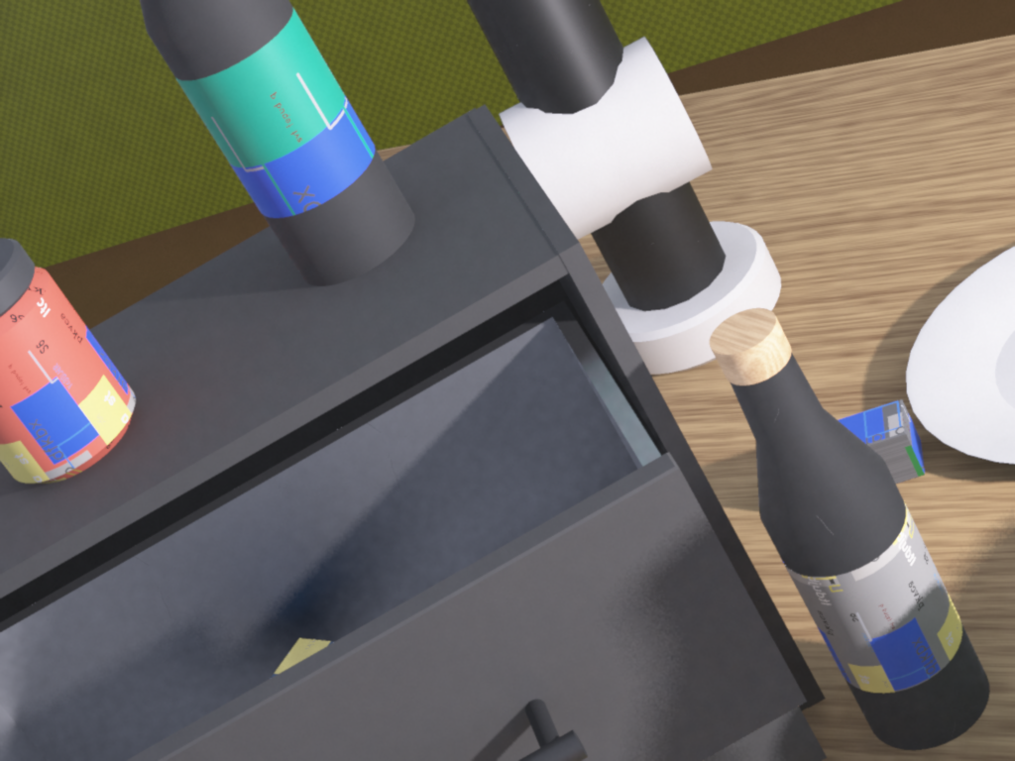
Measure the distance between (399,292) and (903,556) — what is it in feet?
0.815

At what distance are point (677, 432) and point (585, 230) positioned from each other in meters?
0.354

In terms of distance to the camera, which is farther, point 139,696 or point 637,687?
point 139,696

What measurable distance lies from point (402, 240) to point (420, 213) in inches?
0.89

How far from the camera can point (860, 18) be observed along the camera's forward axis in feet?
11.589

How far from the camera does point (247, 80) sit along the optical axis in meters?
0.854

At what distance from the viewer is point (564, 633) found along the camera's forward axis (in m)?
0.723

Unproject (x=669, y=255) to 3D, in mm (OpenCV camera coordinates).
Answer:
(100, -78, 1238)

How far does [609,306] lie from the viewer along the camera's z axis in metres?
0.853

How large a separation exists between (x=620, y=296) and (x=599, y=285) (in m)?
0.451

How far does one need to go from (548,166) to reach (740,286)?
149 millimetres

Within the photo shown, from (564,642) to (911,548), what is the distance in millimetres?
218

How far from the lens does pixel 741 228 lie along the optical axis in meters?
1.294

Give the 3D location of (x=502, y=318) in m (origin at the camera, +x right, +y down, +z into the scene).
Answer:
(-0.003, -0.032, 1.047)

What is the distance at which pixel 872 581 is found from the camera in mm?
868

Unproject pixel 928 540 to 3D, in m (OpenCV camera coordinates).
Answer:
(0.218, 0.083, 1.034)

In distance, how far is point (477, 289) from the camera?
2.776ft

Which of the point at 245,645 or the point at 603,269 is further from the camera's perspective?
the point at 603,269

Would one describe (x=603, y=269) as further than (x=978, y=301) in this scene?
Yes

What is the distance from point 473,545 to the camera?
91.6 cm

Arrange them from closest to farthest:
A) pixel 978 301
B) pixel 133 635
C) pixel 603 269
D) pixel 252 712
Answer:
1. pixel 252 712
2. pixel 133 635
3. pixel 978 301
4. pixel 603 269

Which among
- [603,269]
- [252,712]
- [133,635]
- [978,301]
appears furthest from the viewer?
[603,269]

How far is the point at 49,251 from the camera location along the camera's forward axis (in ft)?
14.308
